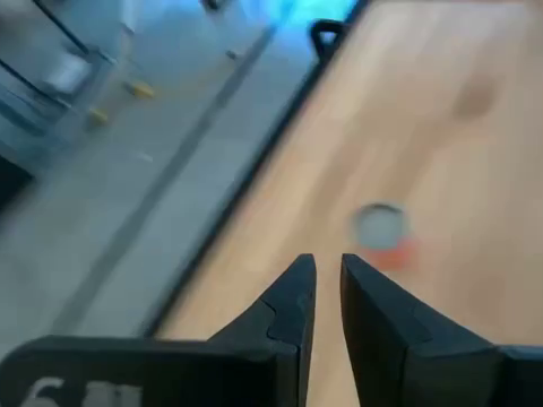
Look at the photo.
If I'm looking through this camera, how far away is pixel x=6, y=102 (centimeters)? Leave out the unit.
272.7
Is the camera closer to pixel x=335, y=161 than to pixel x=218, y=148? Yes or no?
yes
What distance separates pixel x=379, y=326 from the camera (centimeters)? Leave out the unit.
6.9
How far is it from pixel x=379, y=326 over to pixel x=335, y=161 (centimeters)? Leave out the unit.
50.7
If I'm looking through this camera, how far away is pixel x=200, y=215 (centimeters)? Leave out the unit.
176.3
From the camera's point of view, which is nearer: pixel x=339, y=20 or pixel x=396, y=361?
pixel x=396, y=361
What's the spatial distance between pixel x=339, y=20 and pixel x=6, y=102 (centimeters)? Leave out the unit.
290.1
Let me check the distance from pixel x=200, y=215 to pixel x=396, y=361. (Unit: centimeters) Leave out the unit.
173.9
